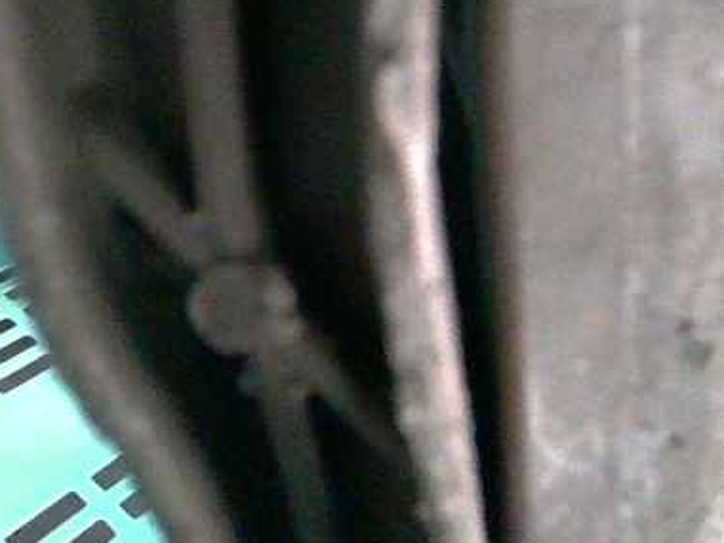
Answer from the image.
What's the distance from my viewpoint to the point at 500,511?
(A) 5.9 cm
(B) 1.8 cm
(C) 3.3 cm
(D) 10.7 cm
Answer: A
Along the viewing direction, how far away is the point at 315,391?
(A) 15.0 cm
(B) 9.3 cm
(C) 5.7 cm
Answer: C
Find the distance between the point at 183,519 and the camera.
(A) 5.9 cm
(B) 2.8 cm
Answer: A
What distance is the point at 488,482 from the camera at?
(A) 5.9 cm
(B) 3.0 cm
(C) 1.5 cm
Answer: A
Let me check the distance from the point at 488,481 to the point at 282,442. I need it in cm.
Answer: 1.6 cm
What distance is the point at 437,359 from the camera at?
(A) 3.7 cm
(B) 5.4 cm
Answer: B
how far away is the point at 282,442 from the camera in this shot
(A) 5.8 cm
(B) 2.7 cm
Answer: A
